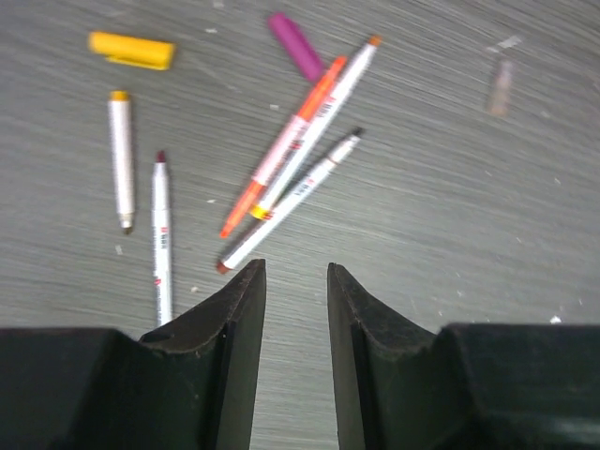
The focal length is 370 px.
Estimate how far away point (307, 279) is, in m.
0.272
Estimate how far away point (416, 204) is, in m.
0.267
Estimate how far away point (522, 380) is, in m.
0.032
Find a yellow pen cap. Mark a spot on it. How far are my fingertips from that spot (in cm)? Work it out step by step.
Where the fingertips would meet: at (294, 268), depth ≈ 14.9 cm
Yellow pen cap: at (129, 51), depth ≈ 19.9 cm
Ahead = object depth − fingertip depth = 19.9 − 14.9 = 5.0 cm
Right of the fingertips ≈ -9.1 cm
Down from the fingertips ≈ -11.3 cm
Distance = √(ahead² + right² + down²) = √(5.0² + (-9.1)² + (-11.3)²) = 15.3 cm
